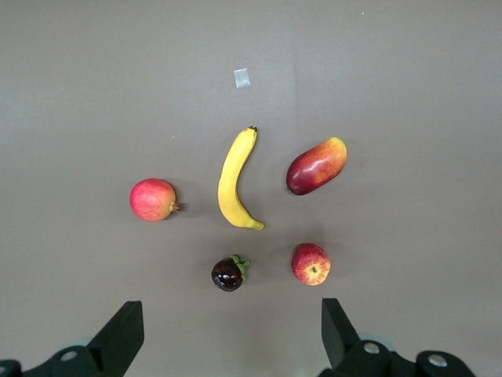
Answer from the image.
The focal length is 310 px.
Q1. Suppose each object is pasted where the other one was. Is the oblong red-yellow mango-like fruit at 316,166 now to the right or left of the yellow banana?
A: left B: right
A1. A

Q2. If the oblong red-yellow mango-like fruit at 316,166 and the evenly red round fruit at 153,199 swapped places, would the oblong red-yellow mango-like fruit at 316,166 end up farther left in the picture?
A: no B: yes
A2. B

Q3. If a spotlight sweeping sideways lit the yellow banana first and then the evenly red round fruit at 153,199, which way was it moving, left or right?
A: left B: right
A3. A

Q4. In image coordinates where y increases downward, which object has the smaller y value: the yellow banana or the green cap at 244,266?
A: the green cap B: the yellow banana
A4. B

